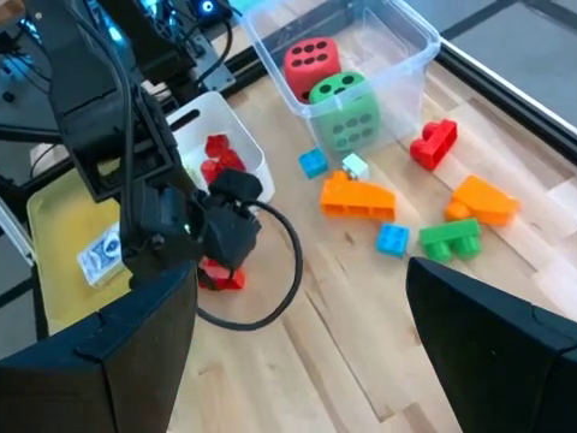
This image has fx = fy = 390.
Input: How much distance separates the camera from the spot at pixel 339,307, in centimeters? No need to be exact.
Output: Around 47 cm.
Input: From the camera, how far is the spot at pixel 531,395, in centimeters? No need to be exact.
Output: It's about 6 cm away.
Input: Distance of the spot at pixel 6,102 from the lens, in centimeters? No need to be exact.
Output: 251 cm or so.
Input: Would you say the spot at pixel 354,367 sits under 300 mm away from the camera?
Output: No
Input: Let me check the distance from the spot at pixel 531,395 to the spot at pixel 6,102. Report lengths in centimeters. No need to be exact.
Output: About 322 cm, straight-line.
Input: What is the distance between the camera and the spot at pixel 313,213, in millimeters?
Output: Roughly 547 mm from the viewpoint.
